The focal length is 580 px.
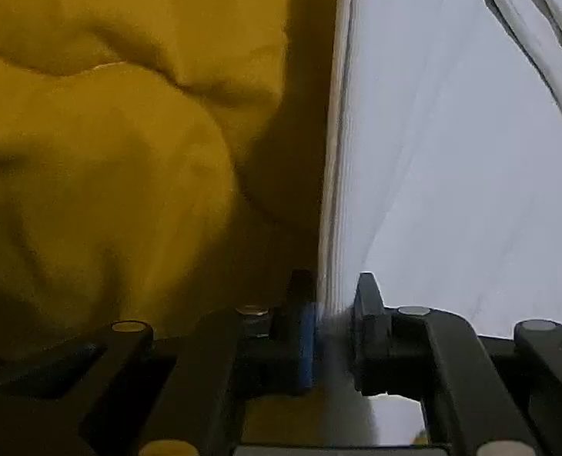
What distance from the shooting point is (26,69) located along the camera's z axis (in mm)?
128

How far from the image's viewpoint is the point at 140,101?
14.7 cm

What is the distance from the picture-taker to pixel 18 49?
12.4cm

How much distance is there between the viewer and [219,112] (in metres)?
0.167

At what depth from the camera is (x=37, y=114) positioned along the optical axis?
0.421ft

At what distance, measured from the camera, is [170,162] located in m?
0.153

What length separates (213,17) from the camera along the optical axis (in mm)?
159

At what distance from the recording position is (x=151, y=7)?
0.473 ft

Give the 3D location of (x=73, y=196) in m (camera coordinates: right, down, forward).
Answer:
(-0.052, -0.007, 0.138)

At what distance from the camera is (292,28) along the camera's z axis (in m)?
0.184
